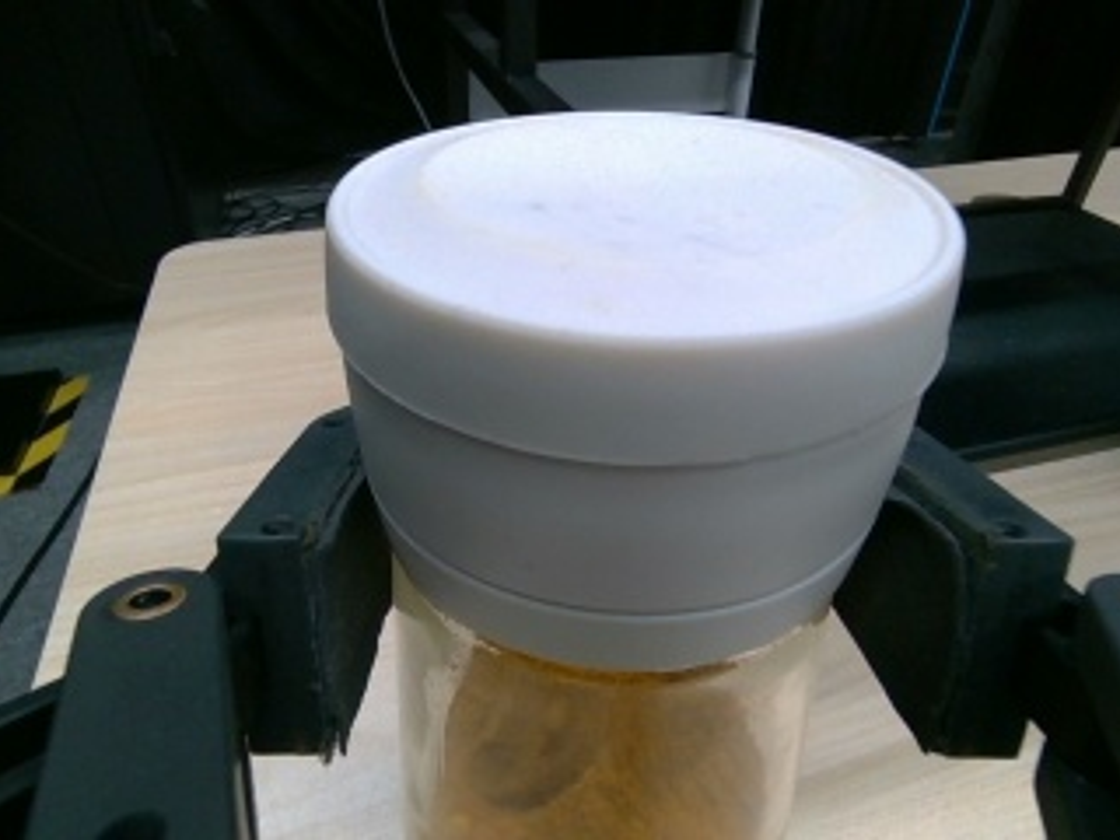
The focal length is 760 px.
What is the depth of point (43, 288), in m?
1.515
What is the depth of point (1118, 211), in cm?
51.1
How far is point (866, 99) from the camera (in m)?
2.108
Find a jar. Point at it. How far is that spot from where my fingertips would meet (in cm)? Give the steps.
Where the fingertips would meet: pixel (607, 470), depth ≈ 11.4 cm
Jar: pixel (642, 288), depth ≈ 5.5 cm
Forward = object depth - fingertip depth = 5.5 - 11.4 = -5.9 cm
Right of the fingertips ≈ -0.2 cm
Down from the fingertips ≈ -1.7 cm
Straight-line distance = √(forward² + right² + down²) = √((-5.9)² + (-0.2)² + (-1.7)²) = 6.1 cm
